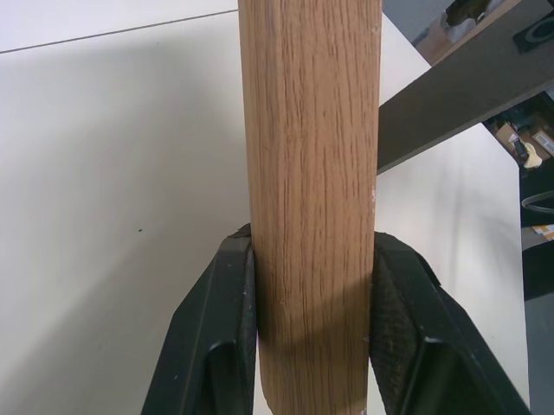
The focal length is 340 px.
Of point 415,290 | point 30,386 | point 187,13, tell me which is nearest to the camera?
point 415,290

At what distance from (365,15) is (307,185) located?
0.127 ft

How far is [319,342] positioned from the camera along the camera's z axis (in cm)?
7.8

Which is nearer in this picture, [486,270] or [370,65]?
[370,65]

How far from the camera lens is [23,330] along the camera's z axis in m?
0.115

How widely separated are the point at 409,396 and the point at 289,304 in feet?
0.096

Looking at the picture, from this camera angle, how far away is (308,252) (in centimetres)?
7.4

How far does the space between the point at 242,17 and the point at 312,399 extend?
0.304ft

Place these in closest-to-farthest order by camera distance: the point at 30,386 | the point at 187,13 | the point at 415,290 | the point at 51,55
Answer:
the point at 415,290
the point at 30,386
the point at 51,55
the point at 187,13

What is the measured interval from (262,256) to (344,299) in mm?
21

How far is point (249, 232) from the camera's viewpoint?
3.69 inches

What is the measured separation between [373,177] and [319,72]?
2.6 cm

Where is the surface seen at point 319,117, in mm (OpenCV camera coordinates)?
(9, -20, 73)

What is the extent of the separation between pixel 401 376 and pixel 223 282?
39mm

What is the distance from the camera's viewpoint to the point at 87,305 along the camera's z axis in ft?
0.424

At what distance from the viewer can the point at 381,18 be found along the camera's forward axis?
74 millimetres

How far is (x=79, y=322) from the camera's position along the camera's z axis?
0.126 meters

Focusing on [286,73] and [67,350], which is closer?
[286,73]

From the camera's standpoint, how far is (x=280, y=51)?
0.071 metres

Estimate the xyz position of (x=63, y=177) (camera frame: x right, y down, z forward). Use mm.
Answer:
(-92, -14, 145)

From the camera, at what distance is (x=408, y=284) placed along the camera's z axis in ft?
0.219

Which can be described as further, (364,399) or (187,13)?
(187,13)

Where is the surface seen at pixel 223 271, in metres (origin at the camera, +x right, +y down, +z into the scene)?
(-0.011, 0.013, 0.072)
